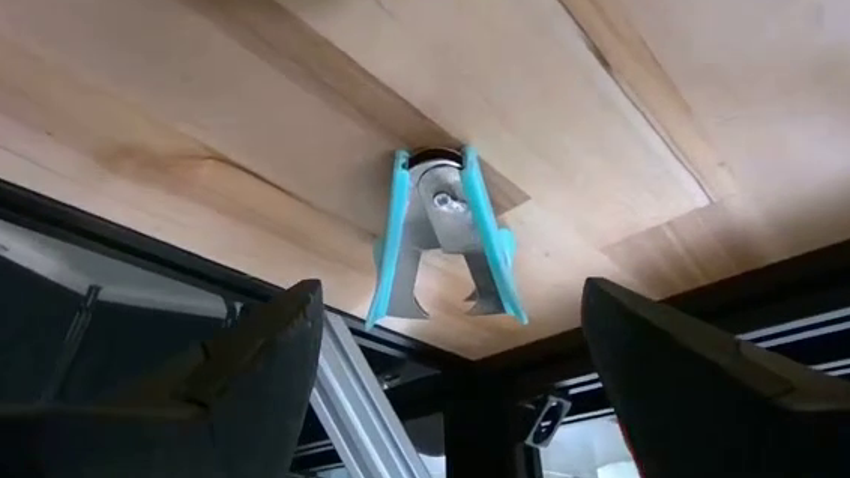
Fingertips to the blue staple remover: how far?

2.3 cm

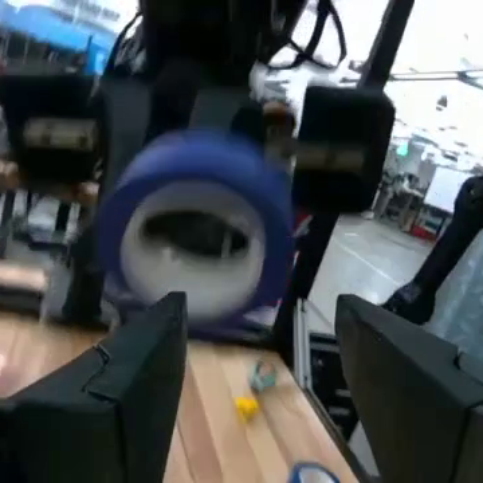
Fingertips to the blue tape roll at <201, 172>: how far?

4.7 cm

